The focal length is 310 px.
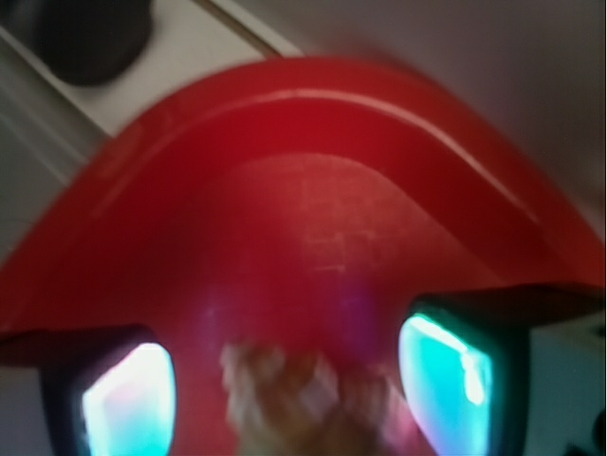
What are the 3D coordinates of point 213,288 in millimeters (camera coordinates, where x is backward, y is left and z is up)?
(-70, 17, -13)

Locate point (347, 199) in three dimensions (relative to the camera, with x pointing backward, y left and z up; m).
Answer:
(-0.072, -0.014, 0.008)

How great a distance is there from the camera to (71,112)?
2.99 inches

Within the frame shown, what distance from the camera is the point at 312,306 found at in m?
0.071

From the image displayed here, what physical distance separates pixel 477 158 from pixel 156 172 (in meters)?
0.066

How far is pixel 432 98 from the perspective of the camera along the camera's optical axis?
6.2 cm

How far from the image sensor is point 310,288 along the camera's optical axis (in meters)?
0.071

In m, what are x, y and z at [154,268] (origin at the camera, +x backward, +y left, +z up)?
(-0.070, 0.030, -0.008)

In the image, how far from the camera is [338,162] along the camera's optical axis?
0.073 meters

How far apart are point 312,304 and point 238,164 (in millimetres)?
36

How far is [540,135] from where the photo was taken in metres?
0.075

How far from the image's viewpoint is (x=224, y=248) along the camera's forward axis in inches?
2.80

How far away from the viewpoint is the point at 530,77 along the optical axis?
76 mm

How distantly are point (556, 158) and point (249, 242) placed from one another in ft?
0.264

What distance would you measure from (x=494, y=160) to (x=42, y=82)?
0.366 feet

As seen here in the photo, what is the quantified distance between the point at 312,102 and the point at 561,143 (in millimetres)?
67

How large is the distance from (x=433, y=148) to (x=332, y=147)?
2.2cm

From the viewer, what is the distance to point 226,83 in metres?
0.061
